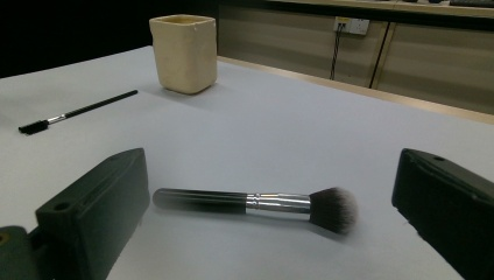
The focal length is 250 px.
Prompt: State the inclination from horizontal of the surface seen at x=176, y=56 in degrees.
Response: 89

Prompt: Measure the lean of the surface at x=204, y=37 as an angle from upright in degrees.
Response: 1

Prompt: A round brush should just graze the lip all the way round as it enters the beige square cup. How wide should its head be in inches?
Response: 3.2

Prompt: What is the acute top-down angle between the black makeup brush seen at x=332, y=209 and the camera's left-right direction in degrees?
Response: 9

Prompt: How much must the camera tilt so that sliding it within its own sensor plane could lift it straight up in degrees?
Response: 33

